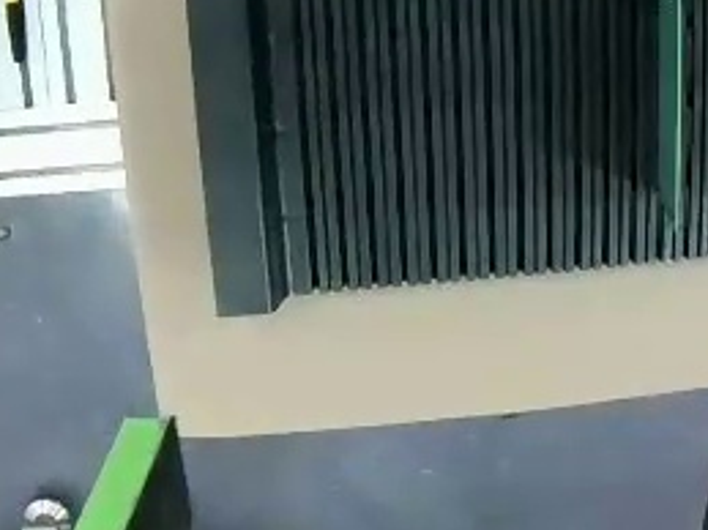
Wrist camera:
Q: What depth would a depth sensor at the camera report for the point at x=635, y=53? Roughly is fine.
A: 487 millimetres
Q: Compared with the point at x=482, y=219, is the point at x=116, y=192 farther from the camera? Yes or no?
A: yes
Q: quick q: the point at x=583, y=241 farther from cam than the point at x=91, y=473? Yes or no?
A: no
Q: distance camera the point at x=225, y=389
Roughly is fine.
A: 556 millimetres
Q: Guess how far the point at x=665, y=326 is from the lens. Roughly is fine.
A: 561 millimetres
